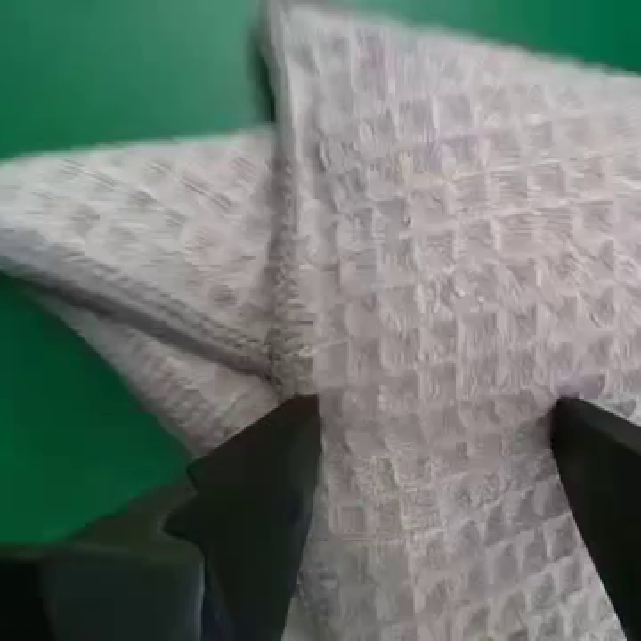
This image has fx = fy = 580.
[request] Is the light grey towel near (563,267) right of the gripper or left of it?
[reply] right
